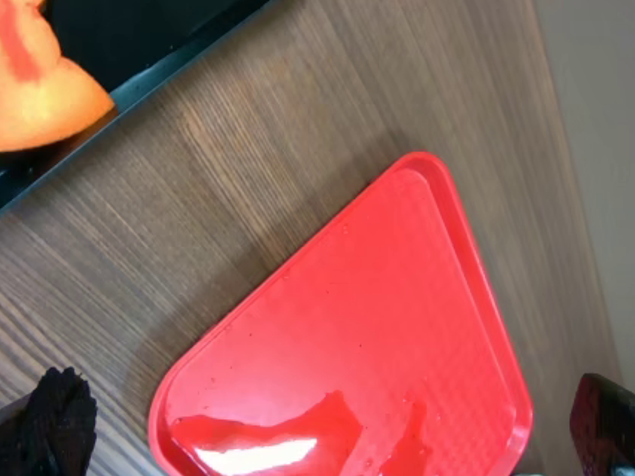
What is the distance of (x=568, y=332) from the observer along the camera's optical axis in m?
0.617

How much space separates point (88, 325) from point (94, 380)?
1.26 inches

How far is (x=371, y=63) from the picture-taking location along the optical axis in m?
0.356

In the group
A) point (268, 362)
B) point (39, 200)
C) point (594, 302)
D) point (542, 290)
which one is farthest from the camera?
point (594, 302)

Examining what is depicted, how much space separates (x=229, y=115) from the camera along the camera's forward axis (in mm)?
296

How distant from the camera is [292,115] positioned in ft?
1.057

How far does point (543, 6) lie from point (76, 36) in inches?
16.90

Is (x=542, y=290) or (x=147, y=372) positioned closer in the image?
(x=147, y=372)

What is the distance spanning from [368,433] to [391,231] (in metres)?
0.173

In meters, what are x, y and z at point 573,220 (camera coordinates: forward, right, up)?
(0.582, 0.315, 0.021)

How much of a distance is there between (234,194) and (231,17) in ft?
0.338

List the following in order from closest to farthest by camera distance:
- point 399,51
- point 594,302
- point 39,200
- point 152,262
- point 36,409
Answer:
point 36,409 → point 39,200 → point 152,262 → point 399,51 → point 594,302

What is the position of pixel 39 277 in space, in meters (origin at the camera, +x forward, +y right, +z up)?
(0.248, -0.141, -0.020)

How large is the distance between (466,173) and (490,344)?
18.6 cm

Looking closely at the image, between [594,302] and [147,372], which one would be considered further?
[594,302]

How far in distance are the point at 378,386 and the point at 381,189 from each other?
0.544 ft

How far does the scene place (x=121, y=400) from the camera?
0.282 metres

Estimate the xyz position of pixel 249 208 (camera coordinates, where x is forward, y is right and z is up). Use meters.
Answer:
(0.313, -0.044, 0.019)

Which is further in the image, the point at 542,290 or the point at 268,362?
the point at 542,290

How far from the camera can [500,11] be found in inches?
17.28

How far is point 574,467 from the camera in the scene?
0.693m

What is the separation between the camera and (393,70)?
37.1 centimetres

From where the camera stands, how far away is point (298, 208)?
33.5 centimetres
